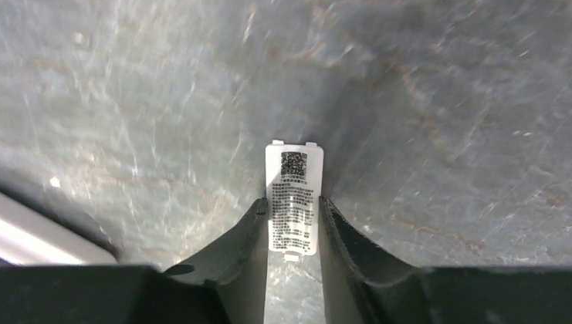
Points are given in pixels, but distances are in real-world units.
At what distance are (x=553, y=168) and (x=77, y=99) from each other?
197 millimetres

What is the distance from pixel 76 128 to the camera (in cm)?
14.1

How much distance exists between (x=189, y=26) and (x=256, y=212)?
69 millimetres

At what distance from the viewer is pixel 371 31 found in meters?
0.112

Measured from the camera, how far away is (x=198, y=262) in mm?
78

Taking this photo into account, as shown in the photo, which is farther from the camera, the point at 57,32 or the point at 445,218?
the point at 445,218

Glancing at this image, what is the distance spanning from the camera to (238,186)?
0.152 m

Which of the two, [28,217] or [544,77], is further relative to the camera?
[28,217]

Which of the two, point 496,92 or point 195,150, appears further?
point 195,150

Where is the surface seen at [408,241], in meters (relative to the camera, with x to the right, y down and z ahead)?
(0.062, 0.040, 0.165)

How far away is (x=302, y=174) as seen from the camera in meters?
0.144

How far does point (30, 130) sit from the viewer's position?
14.3 cm

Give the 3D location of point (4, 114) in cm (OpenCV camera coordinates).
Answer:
(-11.5, -1.9, 13.9)

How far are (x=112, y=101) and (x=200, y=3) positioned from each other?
5.4 cm

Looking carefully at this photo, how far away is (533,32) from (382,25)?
51 millimetres

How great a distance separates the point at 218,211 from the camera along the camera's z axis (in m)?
0.162

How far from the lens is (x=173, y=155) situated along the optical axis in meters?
0.145

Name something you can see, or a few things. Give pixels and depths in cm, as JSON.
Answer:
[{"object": "white labelled battery cover", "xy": [293, 199], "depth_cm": 15.1}]
